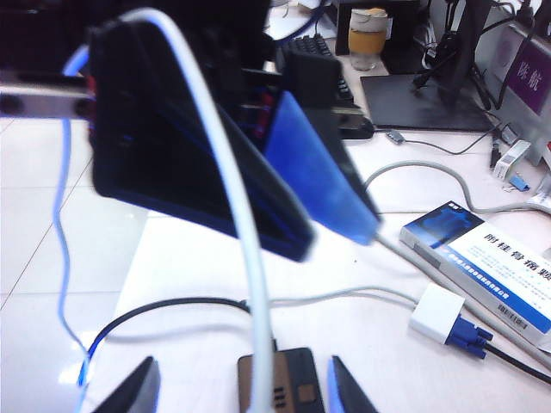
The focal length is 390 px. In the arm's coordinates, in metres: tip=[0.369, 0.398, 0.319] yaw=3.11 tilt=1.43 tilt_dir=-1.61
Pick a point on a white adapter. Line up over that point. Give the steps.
White adapter: at (439, 314)
Going straight down, the gripper lands: below the picture
Offset right in the picture ≈ 0.182 m
Offset up in the picture ≈ 0.201 m
Picture right, in the arm's axes = (cos(yaw), sin(yaw)) = (cos(3.11), sin(3.11)) = (-1.000, 0.032)
Picture up, in the arm's axes = (-sin(yaw), cos(yaw)) = (-0.032, -1.000)
Move = offset right · picture right + offset up · picture up = 0.182 · (-1.000, 0.032) + 0.201 · (-0.032, -1.000) = (-0.188, -0.195) m
Target = tip + move = (0.369, 0.398) + (-0.188, -0.195) = (0.181, 0.203) m
Distance to move = √((-0.188)² + (-0.195)²) = 0.271 m
Lined up before moving (within 0.02 m)? 0.271 ≥ 0.02, so no
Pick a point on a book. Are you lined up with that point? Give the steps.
Book: at (491, 266)
Going straight down, the gripper lands: below the picture
Offset right in the picture ≈ 0.257 m
Offset up in the picture ≈ 0.261 m
Picture right, in the arm's axes = (cos(yaw), sin(yaw)) = (cos(3.11), sin(3.11)) = (-1.000, 0.032)
Picture up, in the arm's axes = (-sin(yaw), cos(yaw)) = (-0.032, -1.000)
Move = offset right · picture right + offset up · picture up = 0.257 · (-1.000, 0.032) + 0.261 · (-0.032, -1.000) = (-0.265, -0.253) m
Target = tip + move = (0.369, 0.398) + (-0.265, -0.253) = (0.104, 0.145) m
Distance to move = √((-0.265)² + (-0.253)²) = 0.366 m
Lined up (within 0.02 m)? 0.366 ≥ 0.02, so no
